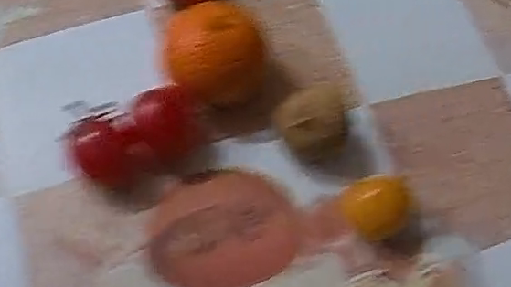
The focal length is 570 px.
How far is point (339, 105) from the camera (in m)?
0.175
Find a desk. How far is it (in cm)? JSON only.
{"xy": [503, 26], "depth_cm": 21.2}
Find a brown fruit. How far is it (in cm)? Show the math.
Pixel: (311, 119)
Edge pixels: (295, 90), (340, 155)
Apparent span = sqrt((340 - 295)^2 + (155 - 90)^2) = 79 px
Physical span ≈ 2.5 cm
Depth = focal length * physical span / apparent span = 570 * 2.5 / 79 = 18.0 cm
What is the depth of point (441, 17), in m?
0.212
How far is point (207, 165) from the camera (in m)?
0.192
